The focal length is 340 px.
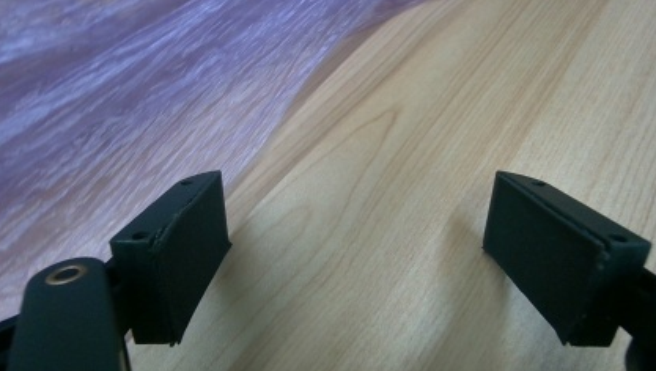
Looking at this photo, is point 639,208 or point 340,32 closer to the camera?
point 639,208

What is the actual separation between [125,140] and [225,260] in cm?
5.9

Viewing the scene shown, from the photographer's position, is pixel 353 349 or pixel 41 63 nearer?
pixel 353 349

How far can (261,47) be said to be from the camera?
13.9cm

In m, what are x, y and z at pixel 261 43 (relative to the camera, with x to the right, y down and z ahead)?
(-0.027, -0.059, 0.141)

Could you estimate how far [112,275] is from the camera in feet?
0.207

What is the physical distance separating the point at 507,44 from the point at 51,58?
18.6 centimetres

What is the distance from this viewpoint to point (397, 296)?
0.095 meters

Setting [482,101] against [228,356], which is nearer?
[228,356]

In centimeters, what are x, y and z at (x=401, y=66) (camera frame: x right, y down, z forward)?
(2.9, -4.7, 13.4)

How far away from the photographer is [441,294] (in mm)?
95

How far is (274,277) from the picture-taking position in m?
0.098

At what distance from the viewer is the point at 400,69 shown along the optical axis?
13.4 centimetres

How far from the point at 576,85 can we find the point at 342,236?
0.109 meters

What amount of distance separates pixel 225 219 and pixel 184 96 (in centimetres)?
6.0

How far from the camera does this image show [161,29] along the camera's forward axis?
14.5cm

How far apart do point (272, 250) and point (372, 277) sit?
1.18 inches

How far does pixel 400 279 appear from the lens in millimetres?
98

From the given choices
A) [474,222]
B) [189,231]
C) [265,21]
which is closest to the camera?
[189,231]

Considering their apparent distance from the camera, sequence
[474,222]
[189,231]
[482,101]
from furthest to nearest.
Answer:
[482,101]
[474,222]
[189,231]

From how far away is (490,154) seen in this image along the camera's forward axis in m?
0.116

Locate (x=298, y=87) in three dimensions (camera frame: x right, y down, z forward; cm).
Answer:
(-1.1, -3.7, 13.0)
